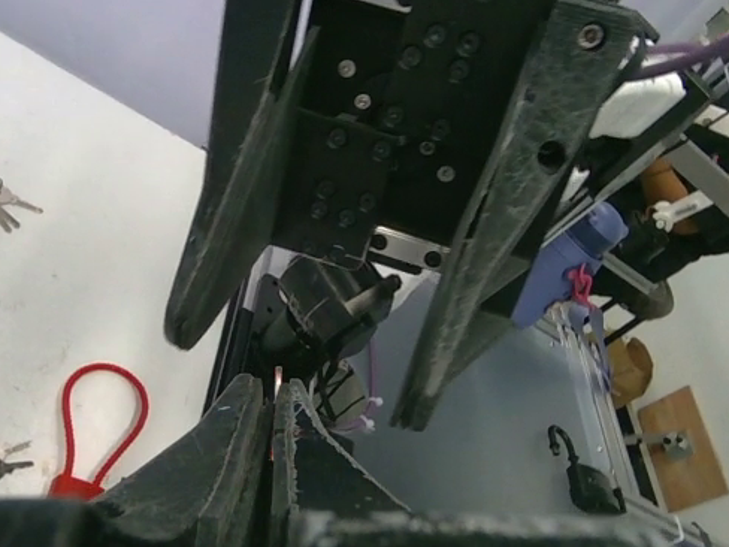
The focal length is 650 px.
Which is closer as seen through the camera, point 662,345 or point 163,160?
point 163,160

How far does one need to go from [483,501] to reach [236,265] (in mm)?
561

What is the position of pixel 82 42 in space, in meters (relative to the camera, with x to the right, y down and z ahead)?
(-0.313, -0.256, 0.701)

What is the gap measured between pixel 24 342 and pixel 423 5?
396 mm

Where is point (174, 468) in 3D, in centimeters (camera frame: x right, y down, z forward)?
(-2.6, 2.7, 8.6)

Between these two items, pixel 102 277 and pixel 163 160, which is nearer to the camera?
pixel 102 277

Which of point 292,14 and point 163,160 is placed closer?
point 292,14

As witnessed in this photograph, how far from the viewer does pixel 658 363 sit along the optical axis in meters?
2.762

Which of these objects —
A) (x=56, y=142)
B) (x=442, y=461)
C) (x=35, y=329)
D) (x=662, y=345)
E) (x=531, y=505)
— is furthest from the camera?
(x=662, y=345)

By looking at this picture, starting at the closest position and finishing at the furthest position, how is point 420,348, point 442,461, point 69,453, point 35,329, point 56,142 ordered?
1. point 420,348
2. point 69,453
3. point 35,329
4. point 56,142
5. point 442,461

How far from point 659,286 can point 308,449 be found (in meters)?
1.952

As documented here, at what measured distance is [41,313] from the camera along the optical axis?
1.554 feet

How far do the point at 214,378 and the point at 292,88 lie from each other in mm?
393

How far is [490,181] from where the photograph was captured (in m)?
0.175

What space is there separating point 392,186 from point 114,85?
2.095ft

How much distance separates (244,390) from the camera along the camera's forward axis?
12.7 centimetres

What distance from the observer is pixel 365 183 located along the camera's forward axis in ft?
0.662

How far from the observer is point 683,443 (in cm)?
251.7

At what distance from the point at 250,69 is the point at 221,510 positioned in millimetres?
134

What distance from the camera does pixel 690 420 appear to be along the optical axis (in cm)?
253.4

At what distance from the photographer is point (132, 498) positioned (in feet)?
0.243

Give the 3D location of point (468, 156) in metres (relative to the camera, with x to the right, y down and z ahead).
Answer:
(0.030, -0.034, 0.196)

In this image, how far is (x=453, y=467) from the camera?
66.9 centimetres
